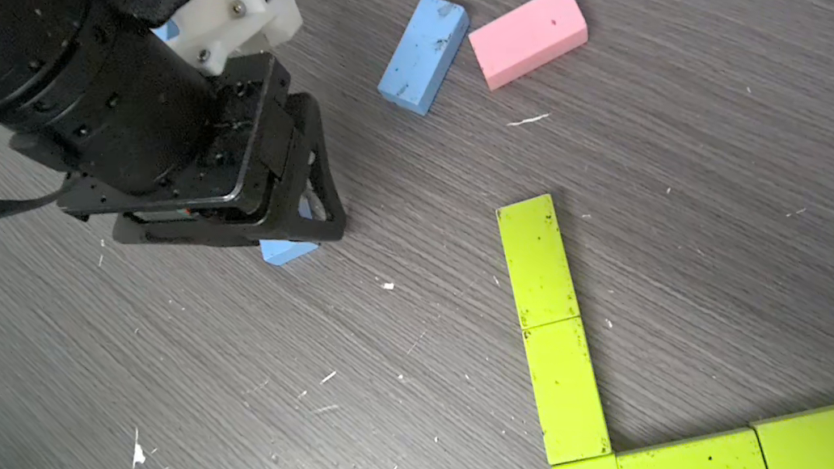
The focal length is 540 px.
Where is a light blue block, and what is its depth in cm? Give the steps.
Position in the image: (433, 37)
Edge pixels: (399, 105), (450, 3)
Size in the image = √((450 − 399)² + (105 − 3)²) = 114 px
True size ≈ 6.3 cm
Distance from the camera = focal length × true size / size in the image = 540 × 6.3 / 114 = 29.8 cm
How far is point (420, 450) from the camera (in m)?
0.28
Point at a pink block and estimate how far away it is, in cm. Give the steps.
Position in the image: (541, 31)
Edge pixels: (479, 63), (579, 10)
Size in the image = √((579 − 479)² + (63 − 10)²) = 113 px
True size ≈ 6.0 cm
Distance from the camera = focal length × true size / size in the image = 540 × 6.0 / 113 = 28.7 cm
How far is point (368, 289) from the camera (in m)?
0.31
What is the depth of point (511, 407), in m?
0.28
